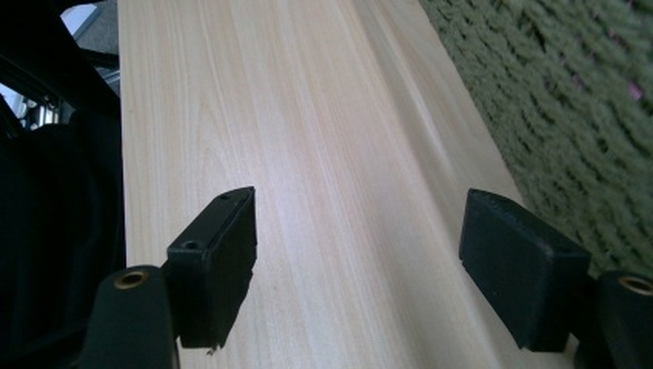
Question: which one is more distant the spot at pixel (519, 314) or the point at (586, 116)
Answer: The point at (586, 116) is further.

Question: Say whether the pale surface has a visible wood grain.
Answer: Yes, the pale surface has a visible wood grain.

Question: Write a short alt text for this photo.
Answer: A robot gripper's two black fingers are open over a pale wood-grain surface beside a green textured material.

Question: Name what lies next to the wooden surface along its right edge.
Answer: A green, rough-textured material

Question: Find the distance between the spot at pixel (393, 345) and the camera. (Unit: cm)
Answer: I'd say 17 centimeters.

Question: distance from camera to the spot at pixel (398, 100) in cm?
Answer: 21 centimeters from the camera.

Question: what is distance of the spot at pixel (576, 162) to the camera
(Unit: cm)
Answer: 12 centimeters, roughly.

